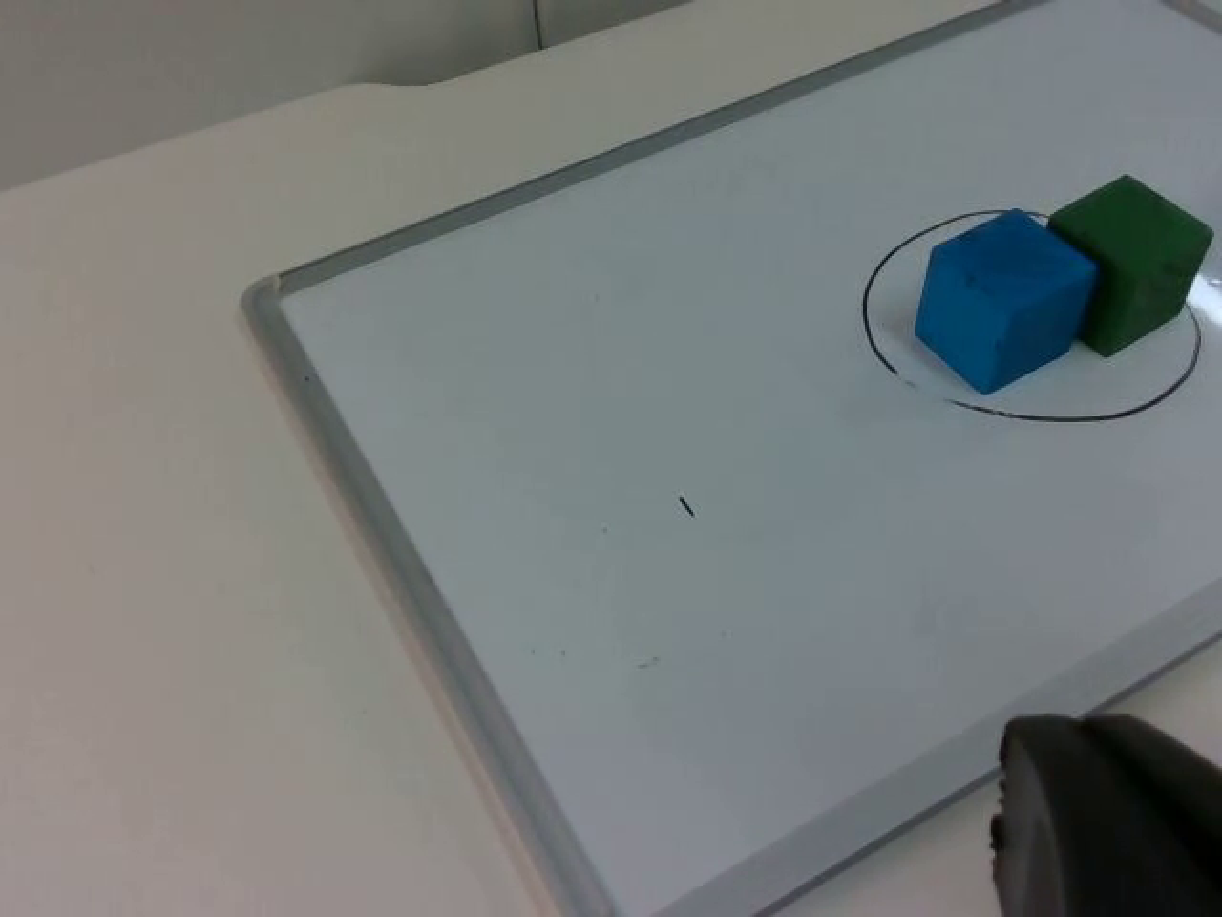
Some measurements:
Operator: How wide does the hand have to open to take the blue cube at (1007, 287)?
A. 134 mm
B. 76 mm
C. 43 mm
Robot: B
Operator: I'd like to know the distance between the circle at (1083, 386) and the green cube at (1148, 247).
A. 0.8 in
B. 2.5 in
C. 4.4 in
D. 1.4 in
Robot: B
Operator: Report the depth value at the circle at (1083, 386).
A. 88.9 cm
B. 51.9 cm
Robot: B
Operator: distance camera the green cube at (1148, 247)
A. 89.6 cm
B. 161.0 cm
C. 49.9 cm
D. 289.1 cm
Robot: C
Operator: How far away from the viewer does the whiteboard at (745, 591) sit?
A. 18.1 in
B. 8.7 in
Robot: A
